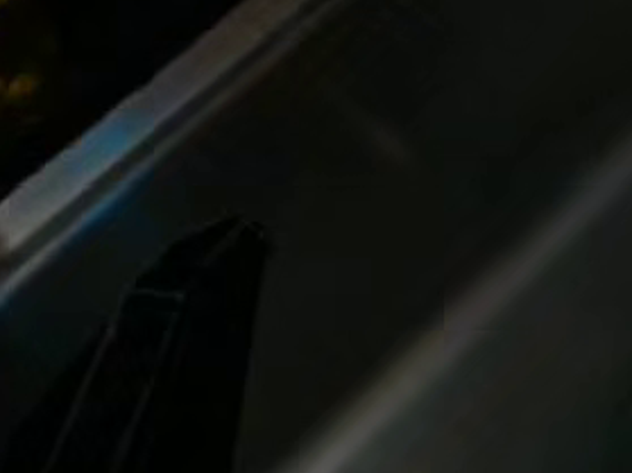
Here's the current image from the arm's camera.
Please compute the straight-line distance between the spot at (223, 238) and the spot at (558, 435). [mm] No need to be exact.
359 mm

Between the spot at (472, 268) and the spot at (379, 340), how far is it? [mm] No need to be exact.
62 mm

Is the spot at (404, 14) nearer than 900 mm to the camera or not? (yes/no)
Yes

